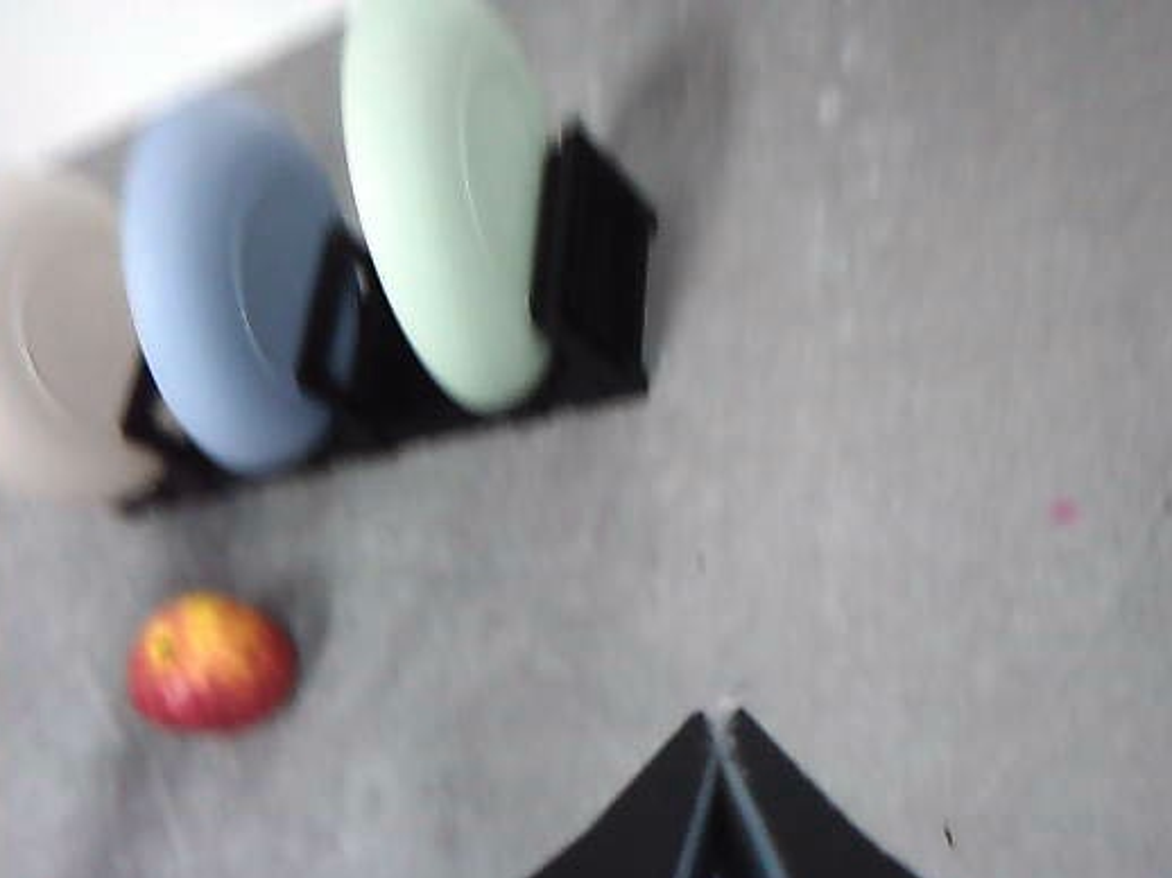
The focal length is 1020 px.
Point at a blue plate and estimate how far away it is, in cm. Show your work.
Position in the image: (227, 281)
Opposite edges: (219, 464), (236, 95)
Span in the image = √((236 − 219)² + (464 − 95)²) = 369 px
True span ≈ 17.3 cm
Distance from the camera = focal length × true span / span in the image = 1020 × 17.3 / 369 = 47.8 cm
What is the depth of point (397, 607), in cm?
54.5
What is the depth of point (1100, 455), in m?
0.40
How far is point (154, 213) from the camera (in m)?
0.43
